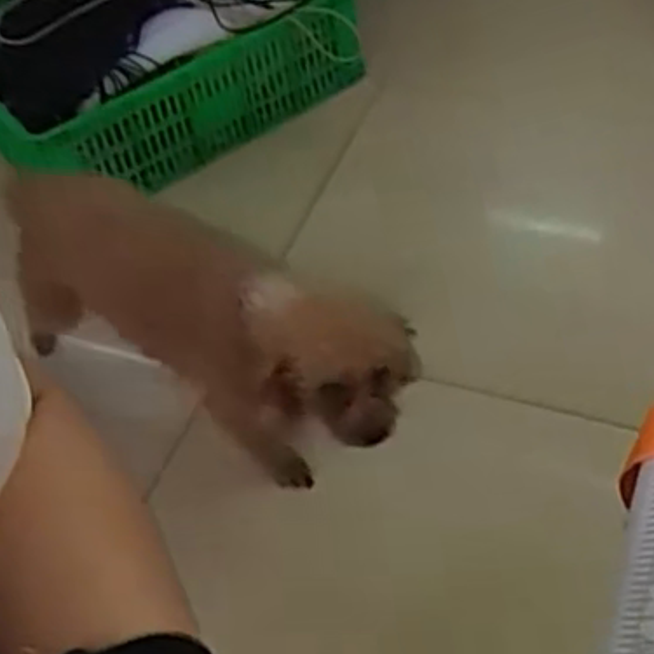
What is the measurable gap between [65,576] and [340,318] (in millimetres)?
714

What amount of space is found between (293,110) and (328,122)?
0.08 m

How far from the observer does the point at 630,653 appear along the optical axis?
314mm

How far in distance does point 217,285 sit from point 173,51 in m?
0.65

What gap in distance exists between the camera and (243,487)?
131.2cm

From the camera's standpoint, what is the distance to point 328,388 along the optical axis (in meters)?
1.01

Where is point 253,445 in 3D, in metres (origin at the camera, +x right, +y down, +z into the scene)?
(-0.093, 0.150, 1.309)

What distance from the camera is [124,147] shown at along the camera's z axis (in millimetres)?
1613

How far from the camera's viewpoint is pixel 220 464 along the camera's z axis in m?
1.31

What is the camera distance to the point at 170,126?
5.419 feet

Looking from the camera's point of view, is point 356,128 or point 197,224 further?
point 356,128

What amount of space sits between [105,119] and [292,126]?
32.4 centimetres

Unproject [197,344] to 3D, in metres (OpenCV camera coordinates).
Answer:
(-0.158, 0.021, 1.261)

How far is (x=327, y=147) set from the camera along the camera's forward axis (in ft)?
5.63

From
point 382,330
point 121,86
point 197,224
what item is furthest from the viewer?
point 121,86

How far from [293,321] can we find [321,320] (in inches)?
1.12

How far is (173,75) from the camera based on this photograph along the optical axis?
1618 mm

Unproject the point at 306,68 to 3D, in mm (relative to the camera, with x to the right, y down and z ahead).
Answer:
(-35, -435, 1720)

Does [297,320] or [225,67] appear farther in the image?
[225,67]

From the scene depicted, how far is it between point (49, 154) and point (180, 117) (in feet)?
0.77

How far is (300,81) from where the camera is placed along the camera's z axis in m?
1.73

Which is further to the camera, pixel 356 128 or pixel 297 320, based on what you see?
pixel 356 128

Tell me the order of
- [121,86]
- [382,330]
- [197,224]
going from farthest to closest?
[121,86]
[197,224]
[382,330]
